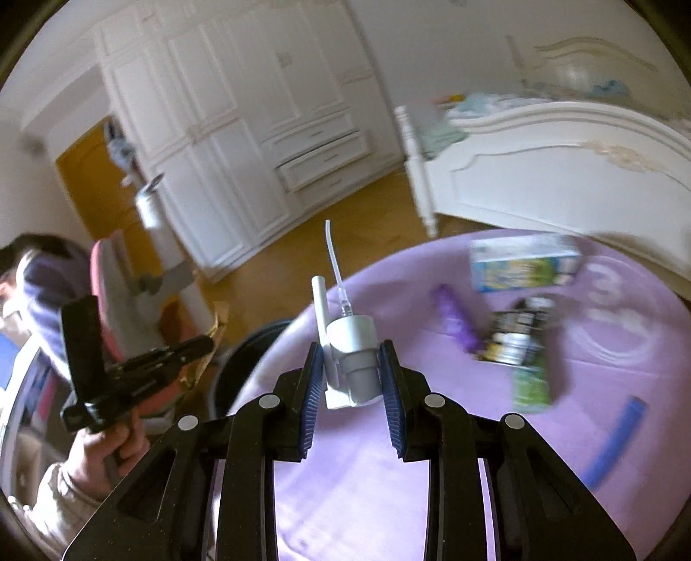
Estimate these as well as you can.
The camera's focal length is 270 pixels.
Question: Tell me if the round table near <367, 453> is nearer to the camera than 10 cm.
A. No
B. Yes
Answer: A

Question: Can you tell how far point <373, 298> is from the camera?
A. 76.3 cm
B. 33.9 cm
C. 22.6 cm
D. 50.9 cm
Answer: B

Question: Say the depth of point <511, 240>.
A. 55.5 cm
B. 26.2 cm
Answer: B

